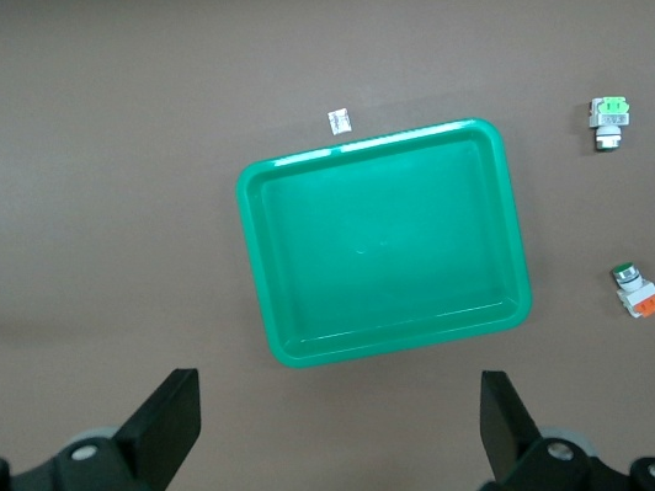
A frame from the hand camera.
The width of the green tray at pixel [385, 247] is 33 cm.
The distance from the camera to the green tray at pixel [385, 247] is 62 cm.
